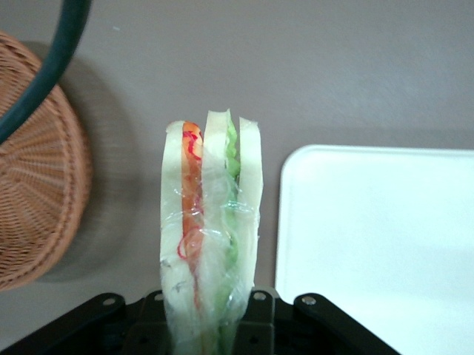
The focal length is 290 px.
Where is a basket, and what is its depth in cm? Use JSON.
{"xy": [38, 192], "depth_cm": 33.7}
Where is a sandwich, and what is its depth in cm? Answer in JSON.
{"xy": [212, 237], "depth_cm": 12.7}
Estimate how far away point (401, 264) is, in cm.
30.3
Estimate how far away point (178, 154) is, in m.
0.143
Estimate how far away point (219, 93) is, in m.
0.306
